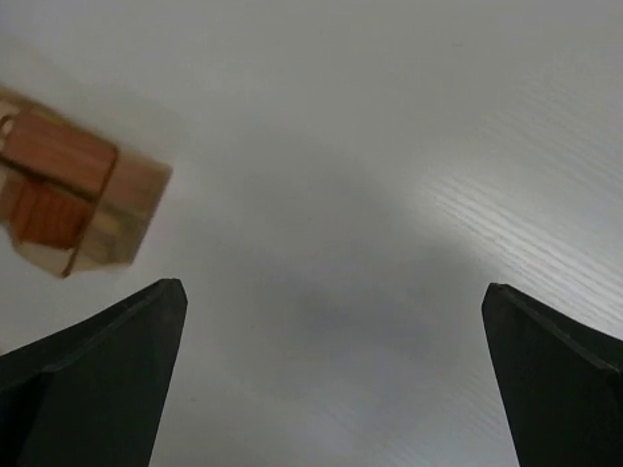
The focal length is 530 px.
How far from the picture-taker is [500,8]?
0.298 metres

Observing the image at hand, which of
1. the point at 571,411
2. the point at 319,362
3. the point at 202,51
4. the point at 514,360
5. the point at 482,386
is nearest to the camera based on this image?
the point at 571,411

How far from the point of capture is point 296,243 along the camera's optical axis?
325 mm

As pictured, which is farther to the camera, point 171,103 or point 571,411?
point 171,103

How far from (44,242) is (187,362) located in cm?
11.4

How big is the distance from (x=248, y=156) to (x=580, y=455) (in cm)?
27.5

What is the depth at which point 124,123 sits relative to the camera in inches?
14.13

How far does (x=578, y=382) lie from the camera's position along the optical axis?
3.55 inches

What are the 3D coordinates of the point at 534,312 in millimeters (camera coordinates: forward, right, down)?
(115, 50, 18)

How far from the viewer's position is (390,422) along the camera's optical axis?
307mm

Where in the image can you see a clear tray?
(150,183)

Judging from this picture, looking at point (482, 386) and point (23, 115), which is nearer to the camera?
point (482, 386)

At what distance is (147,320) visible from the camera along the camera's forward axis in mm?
125

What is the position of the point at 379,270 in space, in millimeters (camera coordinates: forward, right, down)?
(312, 41, 22)

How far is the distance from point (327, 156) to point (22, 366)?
249 millimetres

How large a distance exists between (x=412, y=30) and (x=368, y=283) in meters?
0.155

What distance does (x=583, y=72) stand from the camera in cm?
28.5

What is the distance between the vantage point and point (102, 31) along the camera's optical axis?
0.366m
